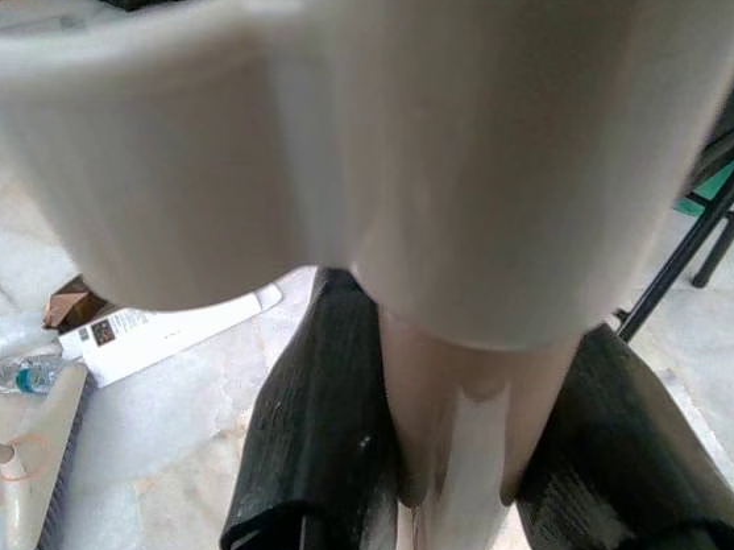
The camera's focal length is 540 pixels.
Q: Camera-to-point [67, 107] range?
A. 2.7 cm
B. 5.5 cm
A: B.
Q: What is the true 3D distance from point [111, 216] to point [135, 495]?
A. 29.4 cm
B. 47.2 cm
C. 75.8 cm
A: C.
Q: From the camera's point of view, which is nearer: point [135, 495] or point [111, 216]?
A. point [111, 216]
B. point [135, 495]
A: A.
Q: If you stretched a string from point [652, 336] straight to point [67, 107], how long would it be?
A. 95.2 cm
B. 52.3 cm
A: A.
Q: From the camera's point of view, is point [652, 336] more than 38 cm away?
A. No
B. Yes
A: B.
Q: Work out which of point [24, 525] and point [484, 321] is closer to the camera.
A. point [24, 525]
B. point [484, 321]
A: B.
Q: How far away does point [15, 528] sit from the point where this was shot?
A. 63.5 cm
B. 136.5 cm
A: A.
